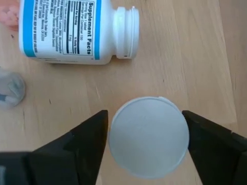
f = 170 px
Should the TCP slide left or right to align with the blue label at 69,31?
Left.
